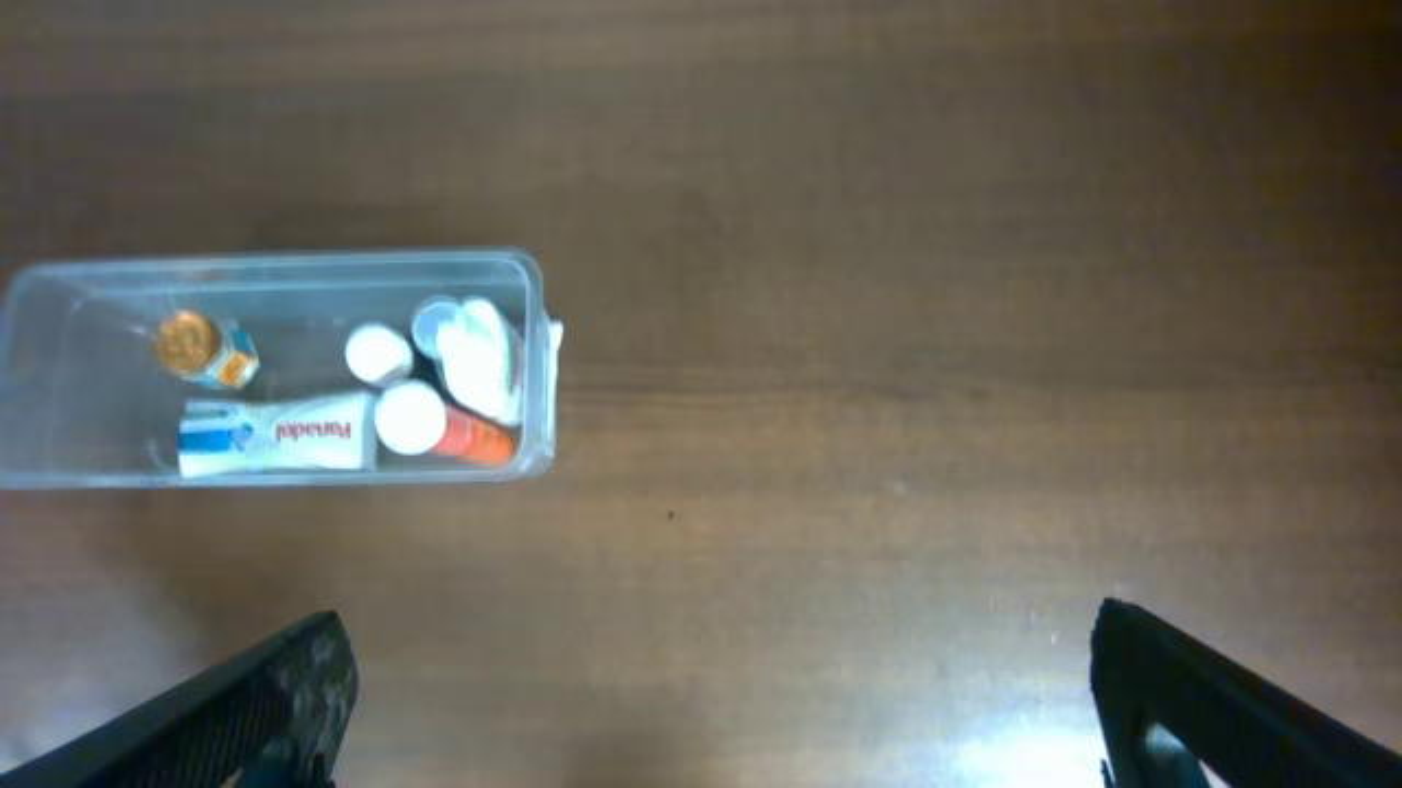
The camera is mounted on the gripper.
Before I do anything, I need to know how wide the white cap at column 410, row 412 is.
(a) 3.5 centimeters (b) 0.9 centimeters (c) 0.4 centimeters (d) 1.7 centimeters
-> (a)
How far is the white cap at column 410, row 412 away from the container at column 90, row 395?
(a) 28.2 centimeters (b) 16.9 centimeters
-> (a)
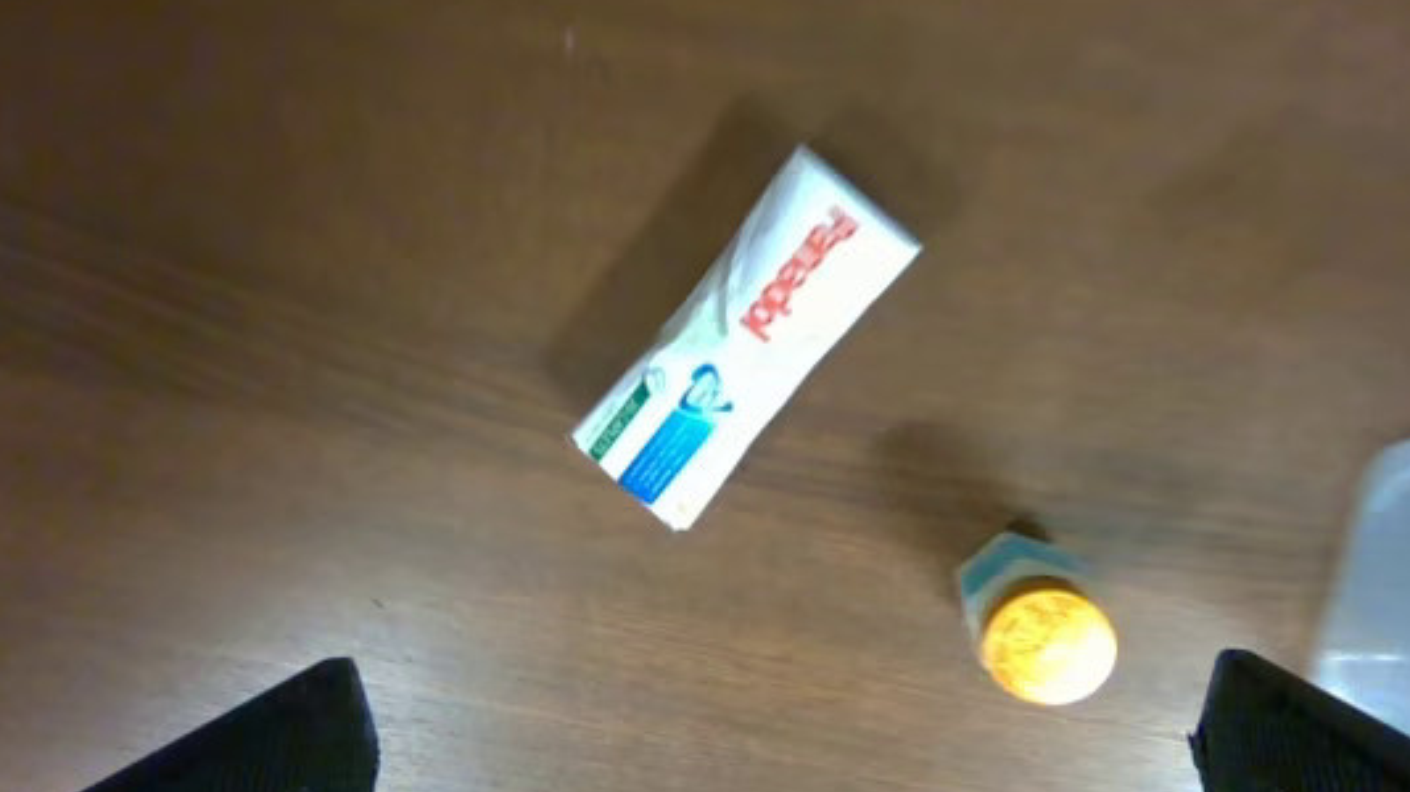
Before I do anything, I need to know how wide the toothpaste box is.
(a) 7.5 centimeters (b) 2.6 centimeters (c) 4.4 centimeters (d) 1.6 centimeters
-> (c)
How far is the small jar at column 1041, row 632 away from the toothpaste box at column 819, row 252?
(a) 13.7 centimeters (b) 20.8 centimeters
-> (a)
